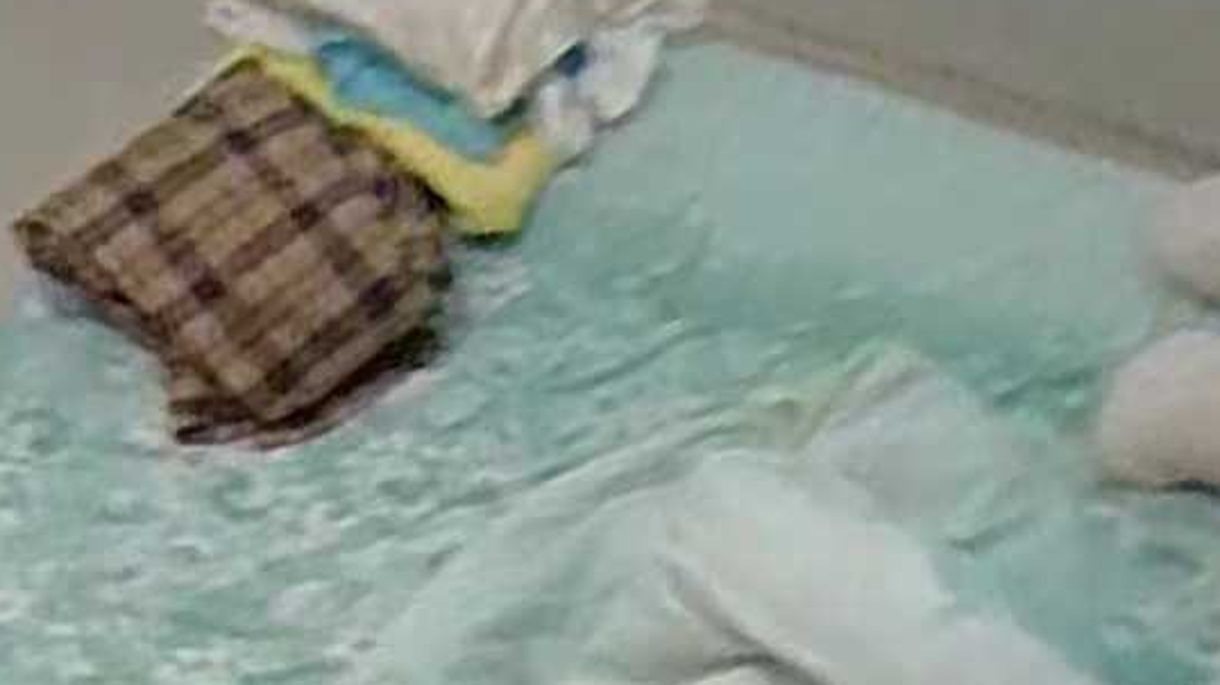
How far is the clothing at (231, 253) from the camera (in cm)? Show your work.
Opposite edges: (148, 127), (371, 390)
Actual span ≈ 24.3 cm
Span in the image = √((371 − 148)² + (390 − 127)²) = 345 px
Focal length ≈ 1790 px
Depth = focal length × actual span / span in the image = 1790 × 24.3 / 345 = 126.1 cm
